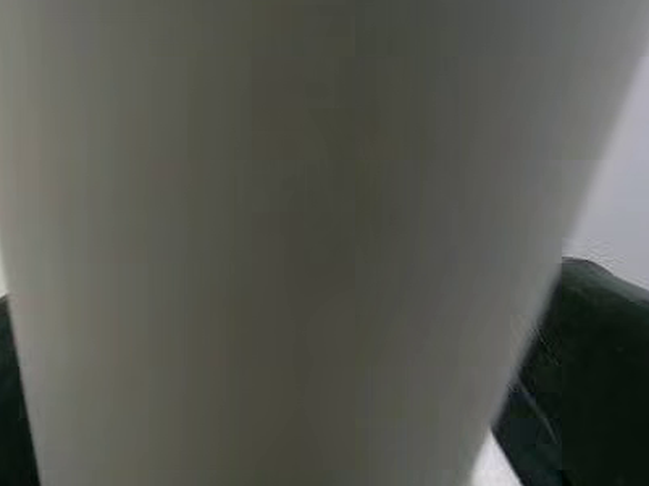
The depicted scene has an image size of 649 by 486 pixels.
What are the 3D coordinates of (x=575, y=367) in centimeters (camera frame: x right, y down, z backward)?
(2.8, 1.4, -7.8)

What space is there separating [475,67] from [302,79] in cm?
1.3

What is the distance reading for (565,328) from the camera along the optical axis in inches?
3.09

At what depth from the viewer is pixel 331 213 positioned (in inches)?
1.88

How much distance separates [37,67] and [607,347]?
0.063 metres

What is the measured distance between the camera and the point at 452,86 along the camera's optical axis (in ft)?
0.156

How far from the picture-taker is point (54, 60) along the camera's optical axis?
4.6 centimetres

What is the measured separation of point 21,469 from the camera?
0.202 feet

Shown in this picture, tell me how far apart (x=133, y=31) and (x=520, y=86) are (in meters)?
0.033

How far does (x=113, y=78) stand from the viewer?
0.045 metres

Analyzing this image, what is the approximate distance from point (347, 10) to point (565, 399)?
56 millimetres

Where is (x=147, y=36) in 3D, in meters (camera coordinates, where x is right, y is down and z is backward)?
(-0.012, -0.014, -0.044)

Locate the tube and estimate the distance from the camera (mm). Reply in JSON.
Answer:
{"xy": [268, 239], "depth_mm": 48}

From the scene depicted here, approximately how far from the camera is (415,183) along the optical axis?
1.94 inches

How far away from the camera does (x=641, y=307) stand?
0.239 feet
